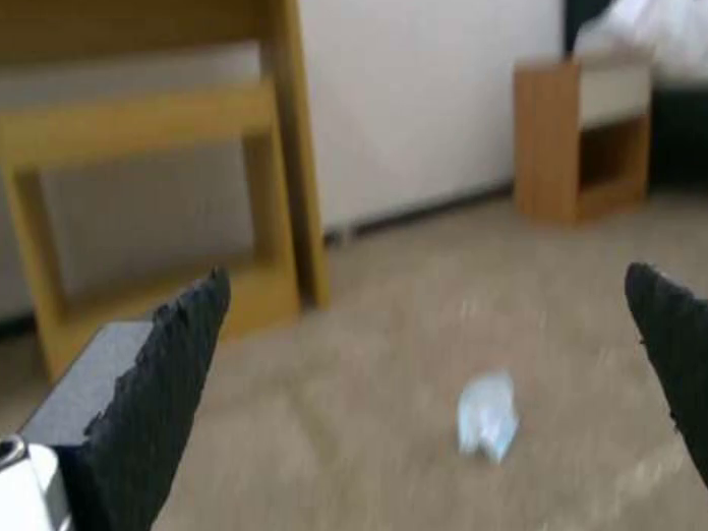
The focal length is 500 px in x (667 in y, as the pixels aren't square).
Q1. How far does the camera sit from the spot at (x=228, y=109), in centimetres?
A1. About 127.8 cm

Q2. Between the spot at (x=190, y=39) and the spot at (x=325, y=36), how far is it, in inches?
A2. About 19.2 in

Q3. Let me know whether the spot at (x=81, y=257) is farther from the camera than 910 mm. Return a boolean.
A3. True

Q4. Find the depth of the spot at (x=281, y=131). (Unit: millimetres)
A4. About 1446 mm

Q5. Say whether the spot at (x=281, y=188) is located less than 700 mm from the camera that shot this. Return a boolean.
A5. False

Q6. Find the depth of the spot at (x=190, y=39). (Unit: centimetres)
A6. About 153.3 cm

